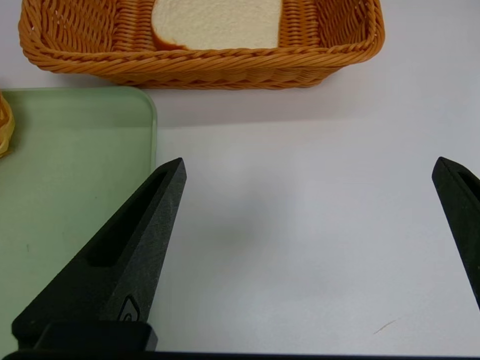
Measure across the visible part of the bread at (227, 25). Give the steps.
Actual size ≈ 12.8 cm
Endpoints: (151, 25), (279, 25)
Size in pixels = 279 - 151 = 128 px
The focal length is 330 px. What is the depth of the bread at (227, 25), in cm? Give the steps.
Depth = focal length × actual size / size in pixels = 330 × 12.8 / 128 = 33.0 cm
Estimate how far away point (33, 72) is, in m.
0.335
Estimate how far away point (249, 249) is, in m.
0.295
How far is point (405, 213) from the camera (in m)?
0.319
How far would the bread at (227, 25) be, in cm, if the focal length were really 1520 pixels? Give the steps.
Depth = focal length × actual size / size in pixels = 1520 × 12.8 / 128 = 152.0 cm
